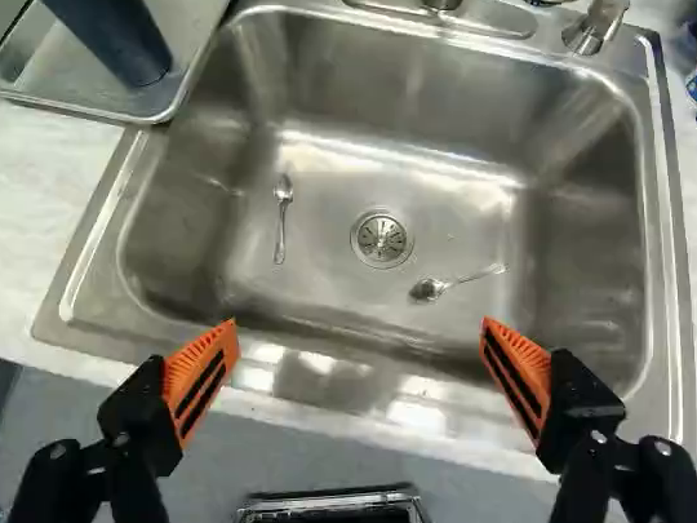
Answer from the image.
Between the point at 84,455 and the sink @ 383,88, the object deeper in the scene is the sink @ 383,88.
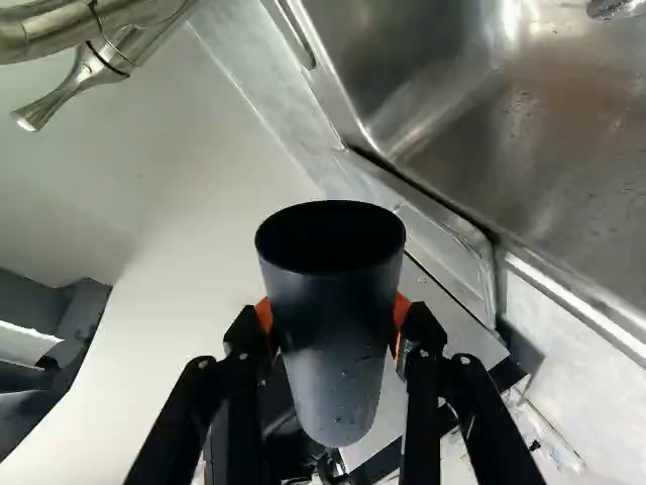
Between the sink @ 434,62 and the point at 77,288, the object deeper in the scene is the point at 77,288.
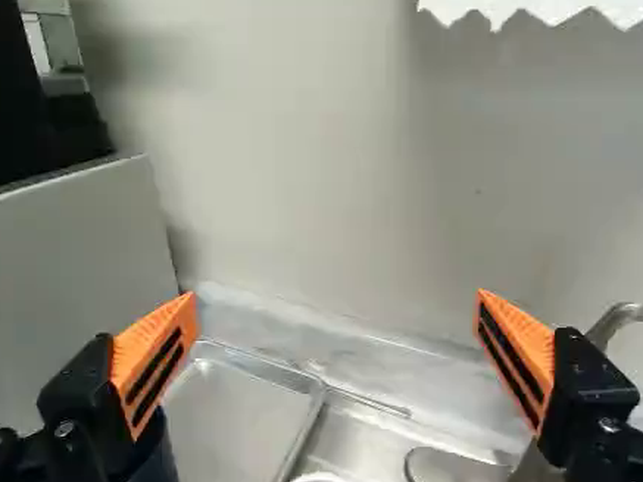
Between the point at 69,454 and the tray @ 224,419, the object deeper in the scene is the tray @ 224,419.
